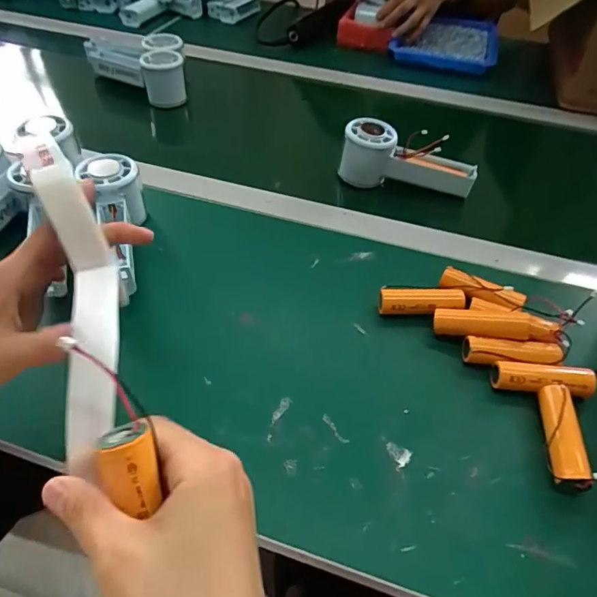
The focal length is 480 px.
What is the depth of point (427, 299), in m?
0.403
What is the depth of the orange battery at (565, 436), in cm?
33.4
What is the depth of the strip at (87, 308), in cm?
23.4
